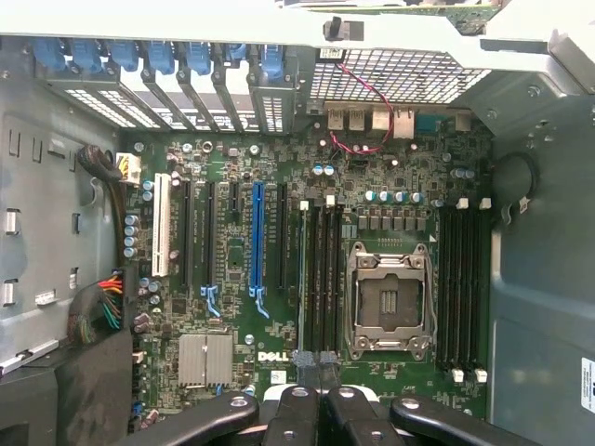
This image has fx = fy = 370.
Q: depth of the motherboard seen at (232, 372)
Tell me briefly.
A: Roughly 12.6 inches.
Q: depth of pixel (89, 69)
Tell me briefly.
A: Roughly 8.2 inches.
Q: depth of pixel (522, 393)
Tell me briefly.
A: Roughly 11.2 inches.
